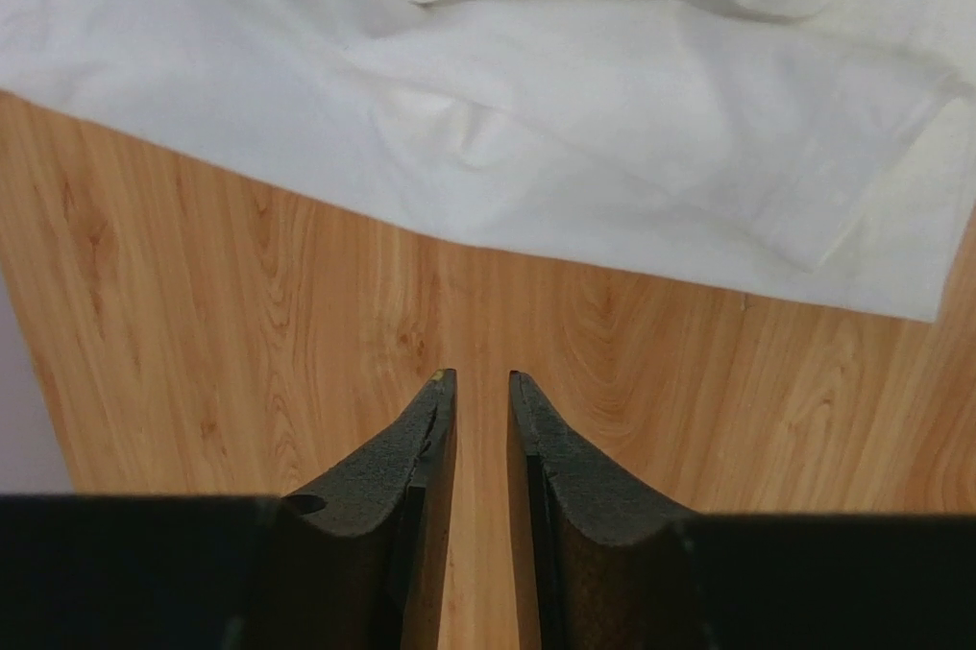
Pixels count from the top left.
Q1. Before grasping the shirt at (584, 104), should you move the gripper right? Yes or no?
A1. Yes

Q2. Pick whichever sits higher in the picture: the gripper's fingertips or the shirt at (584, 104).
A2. The shirt at (584, 104)

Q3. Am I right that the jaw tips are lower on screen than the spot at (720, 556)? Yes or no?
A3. No

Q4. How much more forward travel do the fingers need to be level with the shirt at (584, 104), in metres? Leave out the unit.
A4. 0.136

